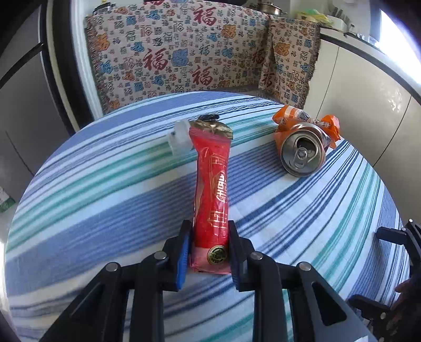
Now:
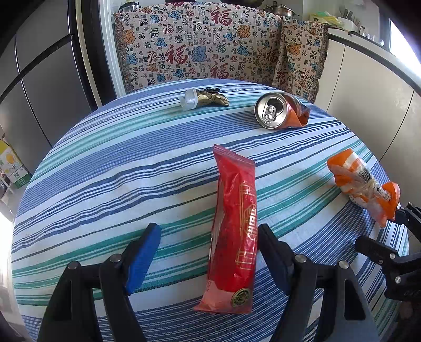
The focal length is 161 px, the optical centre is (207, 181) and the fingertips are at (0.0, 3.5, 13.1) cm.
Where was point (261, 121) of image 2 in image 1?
[288, 167]
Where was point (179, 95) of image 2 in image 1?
[163, 122]
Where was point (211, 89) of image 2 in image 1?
[207, 115]
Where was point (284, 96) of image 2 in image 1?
[313, 132]
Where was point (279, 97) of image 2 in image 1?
[311, 136]
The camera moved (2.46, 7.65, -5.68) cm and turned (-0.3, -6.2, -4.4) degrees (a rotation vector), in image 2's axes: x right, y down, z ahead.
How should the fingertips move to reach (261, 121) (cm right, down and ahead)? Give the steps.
Same point in image 1: (288, 167)
Lens distortion: too large to triangulate
Depth by eye ≈ 20.9 cm
Right of the camera ≈ 7.7 cm
Down from the camera ≈ -8.5 cm
Offset = (right, down, depth) − fingertips = (7.7, -8.5, 20.9) − (0.0, 3.5, 13.1) = (7.7, -12.0, 7.8) cm
If I closed now, would that point be between the fingertips? no
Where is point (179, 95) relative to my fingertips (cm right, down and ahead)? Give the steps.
Same point in image 1: (163, 122)
Lens distortion: too large to triangulate
Depth by eye ≈ 28.4 cm
Right of the camera ≈ -5.5 cm
Down from the camera ≈ -17.0 cm
Offset = (right, down, depth) − fingertips = (-5.5, -17.0, 28.4) − (0.0, 3.5, 13.1) = (-5.5, -20.5, 15.3) cm
If I closed now, would that point be between the fingertips? no
